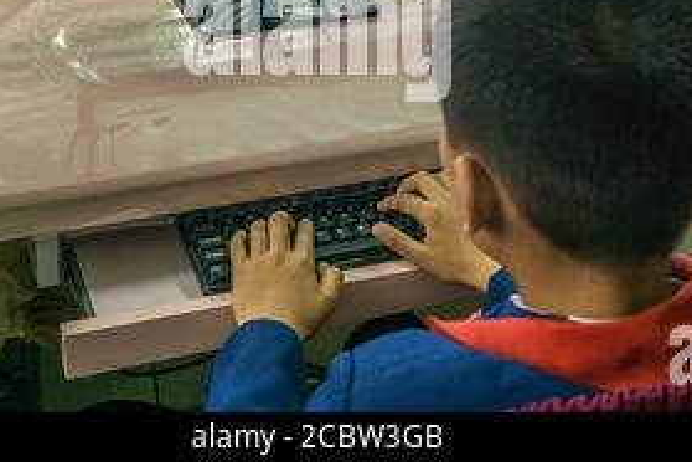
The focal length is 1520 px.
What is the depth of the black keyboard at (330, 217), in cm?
148.2
